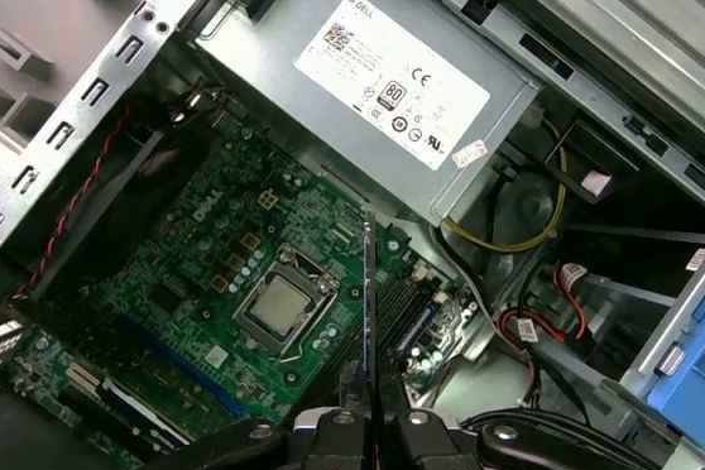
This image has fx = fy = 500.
Determine the physical width of the CPU socket. Answer in centimetres. -> 4.7
